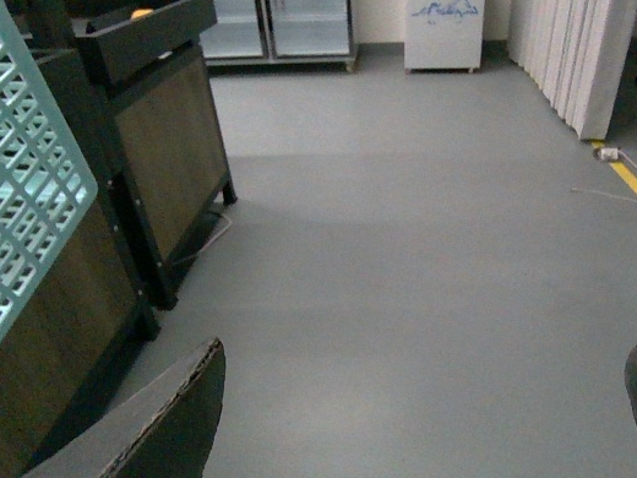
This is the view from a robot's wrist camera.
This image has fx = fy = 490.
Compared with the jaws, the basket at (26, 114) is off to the left.
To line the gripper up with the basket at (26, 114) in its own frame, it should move 302 millimeters left and 33 millimeters down.
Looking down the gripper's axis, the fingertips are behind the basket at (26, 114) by 320 millimeters.
